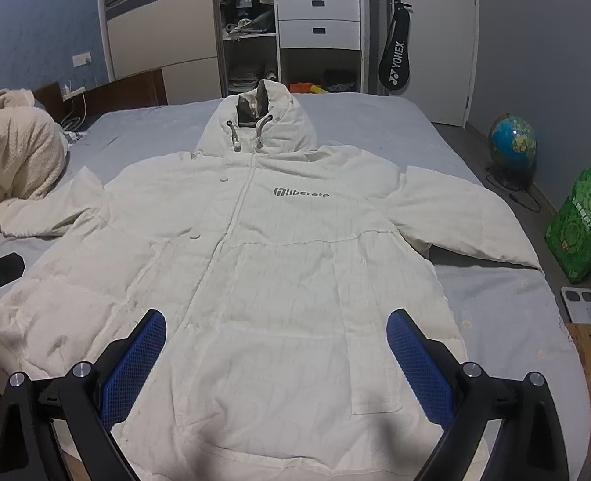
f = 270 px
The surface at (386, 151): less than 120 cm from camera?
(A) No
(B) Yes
(B)
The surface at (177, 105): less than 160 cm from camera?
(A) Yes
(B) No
(A)
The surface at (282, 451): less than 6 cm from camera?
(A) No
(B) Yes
(A)
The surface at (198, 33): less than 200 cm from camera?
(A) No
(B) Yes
(B)
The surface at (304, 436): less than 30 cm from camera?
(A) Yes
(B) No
(A)
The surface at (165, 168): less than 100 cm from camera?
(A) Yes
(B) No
(A)
